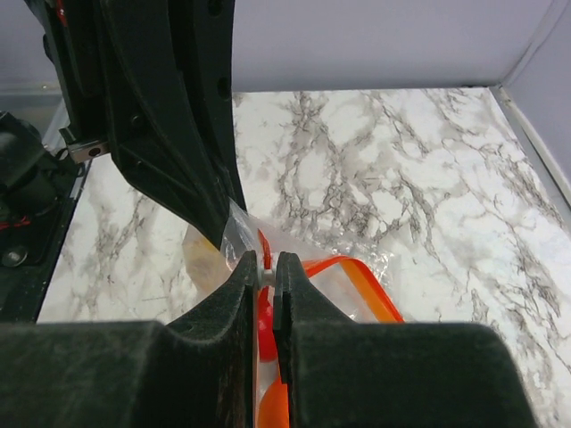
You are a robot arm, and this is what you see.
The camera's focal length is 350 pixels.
So how far away from us is the spot at [513, 399] in this picture? Answer in millimeters.
=> 31 millimetres
Is the spot at [493, 98] more in the foreground than the spot at [422, 226]?
=> no
Pick the nearer of the spot at [271, 62] and the spot at [456, 249].
=> the spot at [456, 249]
the depth at the spot at [55, 162]? Answer in millimeters.
=> 526 millimetres
what is distance of the spot at [77, 53] to the camera
Answer in millimeters.
=> 128 millimetres
How far is the spot at [493, 98] away from the spot at [513, 399]? Answer in millimeters.
=> 752 millimetres
